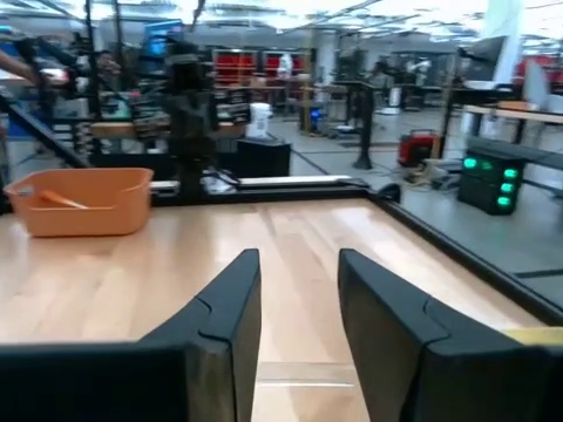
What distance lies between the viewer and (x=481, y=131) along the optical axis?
12.740ft

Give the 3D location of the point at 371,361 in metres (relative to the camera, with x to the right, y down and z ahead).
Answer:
(0.019, 0.032, 0.081)

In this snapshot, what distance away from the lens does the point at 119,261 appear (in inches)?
20.02

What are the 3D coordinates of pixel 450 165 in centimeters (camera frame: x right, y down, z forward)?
(186.0, -49.6, 426.8)

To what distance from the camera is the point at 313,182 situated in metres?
0.879

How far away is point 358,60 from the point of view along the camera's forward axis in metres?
5.310

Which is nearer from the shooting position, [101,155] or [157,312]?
[157,312]

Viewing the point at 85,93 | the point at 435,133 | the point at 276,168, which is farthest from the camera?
the point at 435,133

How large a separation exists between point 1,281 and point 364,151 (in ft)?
15.247

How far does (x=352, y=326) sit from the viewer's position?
0.092m

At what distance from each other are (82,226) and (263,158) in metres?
2.270

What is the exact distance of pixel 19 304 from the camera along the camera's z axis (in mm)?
403

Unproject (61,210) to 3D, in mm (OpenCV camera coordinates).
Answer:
(-338, -1, 563)

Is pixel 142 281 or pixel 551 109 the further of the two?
pixel 551 109

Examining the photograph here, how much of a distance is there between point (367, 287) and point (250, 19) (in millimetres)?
5689

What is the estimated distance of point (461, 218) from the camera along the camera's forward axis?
10.989 feet

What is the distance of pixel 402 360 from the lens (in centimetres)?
6.7

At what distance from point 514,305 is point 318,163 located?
170.06 inches

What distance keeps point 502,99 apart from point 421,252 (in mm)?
3837

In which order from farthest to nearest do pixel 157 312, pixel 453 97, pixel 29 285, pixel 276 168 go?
pixel 453 97, pixel 276 168, pixel 29 285, pixel 157 312

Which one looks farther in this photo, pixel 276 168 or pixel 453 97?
pixel 453 97

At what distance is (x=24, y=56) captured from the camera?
6.098 feet

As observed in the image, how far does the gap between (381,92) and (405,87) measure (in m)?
0.323
